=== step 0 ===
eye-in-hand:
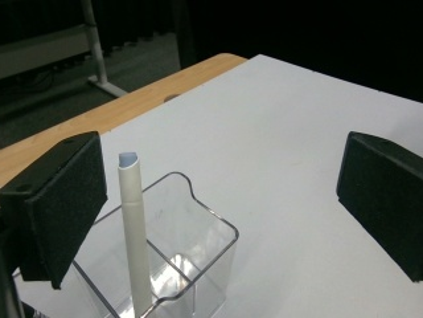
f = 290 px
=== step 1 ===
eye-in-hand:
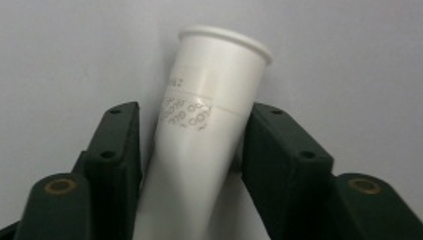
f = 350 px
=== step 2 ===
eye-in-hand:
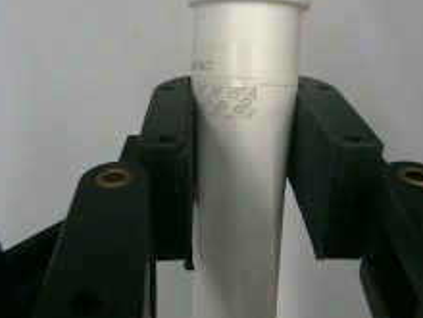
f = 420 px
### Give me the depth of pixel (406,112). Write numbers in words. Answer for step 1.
twelve centimetres

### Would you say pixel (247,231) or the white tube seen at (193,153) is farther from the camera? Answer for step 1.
pixel (247,231)

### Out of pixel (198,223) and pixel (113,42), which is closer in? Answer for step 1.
pixel (198,223)

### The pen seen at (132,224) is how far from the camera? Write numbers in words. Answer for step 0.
sixteen centimetres

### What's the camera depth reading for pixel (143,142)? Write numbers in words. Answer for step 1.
ten centimetres

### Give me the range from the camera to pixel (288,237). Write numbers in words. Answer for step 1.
eight centimetres

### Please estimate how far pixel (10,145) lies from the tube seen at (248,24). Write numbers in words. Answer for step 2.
fifteen centimetres

